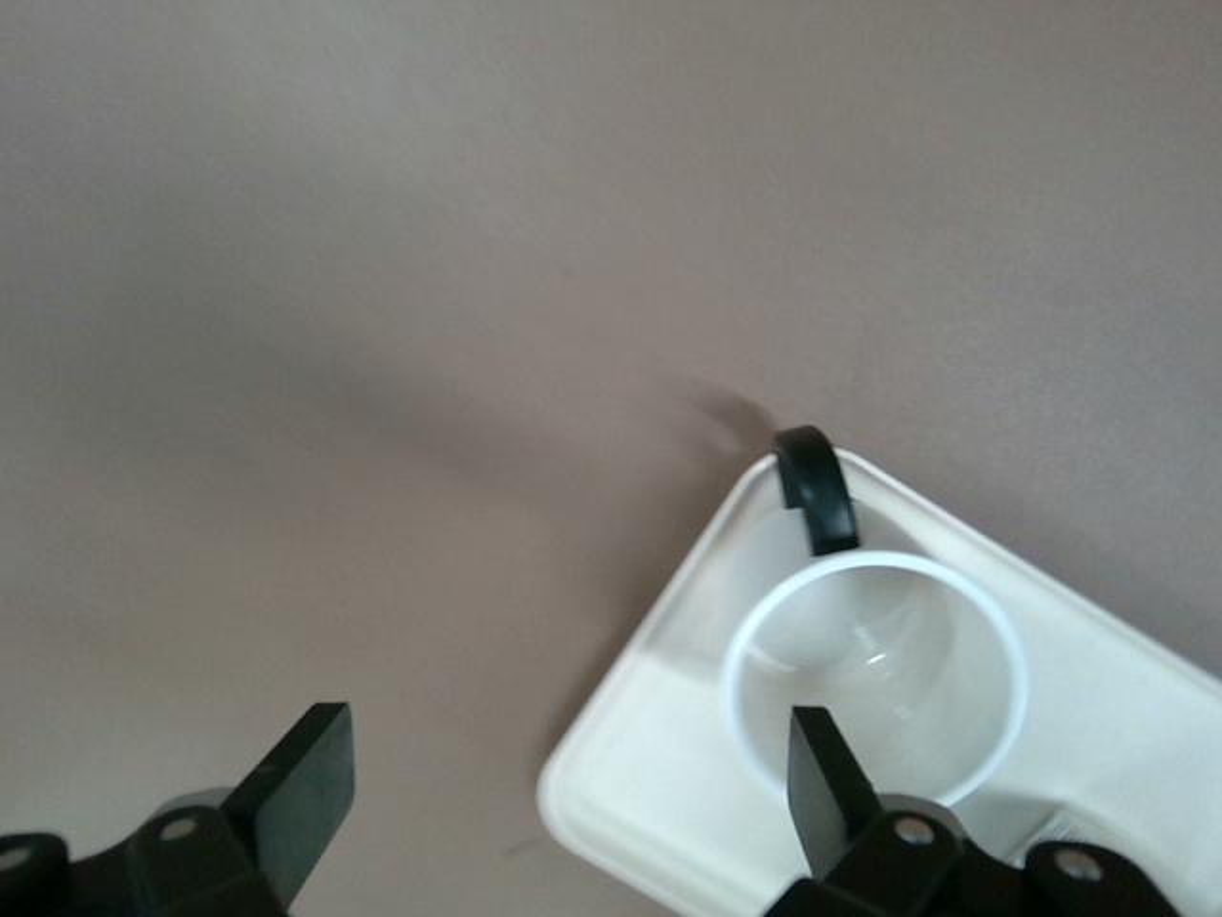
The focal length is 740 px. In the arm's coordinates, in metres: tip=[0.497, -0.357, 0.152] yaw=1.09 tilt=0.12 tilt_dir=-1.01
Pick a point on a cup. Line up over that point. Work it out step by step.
Cup: pixel (884, 639)
Spot straight below the gripper: (615, 542)
Offset right in the image ~ 0.114 m
Offset up in the image ~ -0.042 m
Image right, in the arm's axes = (cos(yaw), sin(yaw)) = (cos(1.09), sin(1.09)) = (0.462, 0.887)
Image up, in the arm's axes = (-sin(yaw), cos(yaw)) = (-0.887, 0.462)
Move = offset right * image right + offset up * image up = 0.114 * (0.462, 0.887) + (-0.042) * (-0.887, 0.462) = (0.090, 0.082) m
New position = tip + move = (0.497, -0.357) + (0.090, 0.082) = (0.587, -0.275) m
Distance to move = sqrt(0.090**2 + 0.082**2) = 0.122 m
Lined up before moving (within 0.02 m)? 0.122 >= 0.02, so no
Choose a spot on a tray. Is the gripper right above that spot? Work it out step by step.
Tray: pixel (1114, 763)
Spot straight below the gripper: (615, 542)
Offset right in the image ~ 0.217 m
Offset up in the image ~ -0.101 m
Image right, in the arm's axes = (cos(yaw), sin(yaw)) = (cos(1.09), sin(1.09)) = (0.462, 0.887)
Image up, in the arm's axes = (-sin(yaw), cos(yaw)) = (-0.887, 0.462)
Move = offset right * image right + offset up * image up = 0.217 * (0.462, 0.887) + (-0.101) * (-0.887, 0.462) = (0.190, 0.146) m
New position = tip + move = (0.497, -0.357) + (0.190, 0.146) = (0.687, -0.211) m
Distance to move = sqrt(0.190**2 + 0.146**2) = 0.240 m
Lined up (within 0.02 m)? 0.240 >= 0.02, so no
